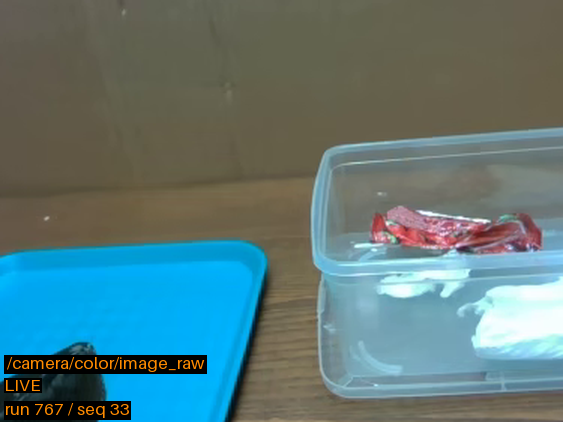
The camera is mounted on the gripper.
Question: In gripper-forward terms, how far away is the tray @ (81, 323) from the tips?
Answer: 249 mm

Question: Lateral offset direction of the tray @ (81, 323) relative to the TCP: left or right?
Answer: Left

